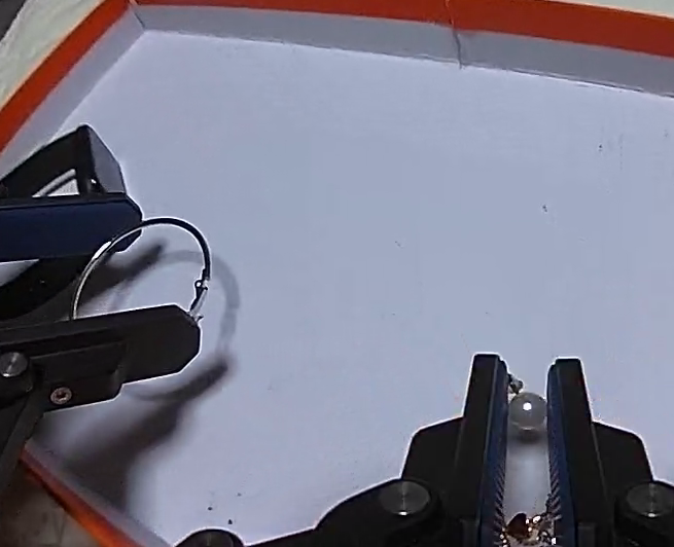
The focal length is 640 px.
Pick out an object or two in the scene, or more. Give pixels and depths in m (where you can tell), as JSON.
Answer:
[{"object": "pearl earring", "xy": [527, 409], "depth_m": 0.130}, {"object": "gold chain", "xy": [535, 536]}]

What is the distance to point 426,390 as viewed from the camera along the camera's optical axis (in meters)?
0.143

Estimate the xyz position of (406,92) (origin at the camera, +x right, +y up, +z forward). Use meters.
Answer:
(0.022, 0.059, 0.200)

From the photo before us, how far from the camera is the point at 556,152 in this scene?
16.6 cm

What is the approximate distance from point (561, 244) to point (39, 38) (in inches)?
12.98

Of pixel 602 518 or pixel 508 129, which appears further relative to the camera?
pixel 508 129

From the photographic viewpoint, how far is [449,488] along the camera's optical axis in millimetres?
82

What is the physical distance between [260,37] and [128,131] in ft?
0.214

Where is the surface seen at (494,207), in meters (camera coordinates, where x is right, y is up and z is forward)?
(0.042, 0.018, 0.163)

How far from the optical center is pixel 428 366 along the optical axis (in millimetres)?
146

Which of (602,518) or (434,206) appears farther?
(434,206)

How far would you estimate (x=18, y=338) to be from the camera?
0.111 m

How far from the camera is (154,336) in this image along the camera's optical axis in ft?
0.445

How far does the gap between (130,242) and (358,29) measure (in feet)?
0.353

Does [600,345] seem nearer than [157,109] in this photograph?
Yes

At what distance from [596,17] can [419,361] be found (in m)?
0.109

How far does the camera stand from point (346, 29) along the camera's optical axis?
21.7cm

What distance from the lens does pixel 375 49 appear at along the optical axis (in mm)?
215
